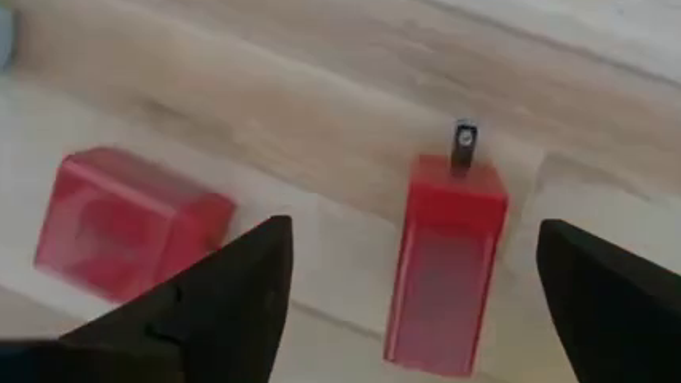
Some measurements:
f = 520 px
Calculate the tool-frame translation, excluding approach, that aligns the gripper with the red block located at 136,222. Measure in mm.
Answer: left: 91 millimetres, then down: 29 millimetres
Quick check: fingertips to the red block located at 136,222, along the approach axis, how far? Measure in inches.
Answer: 2.4 inches
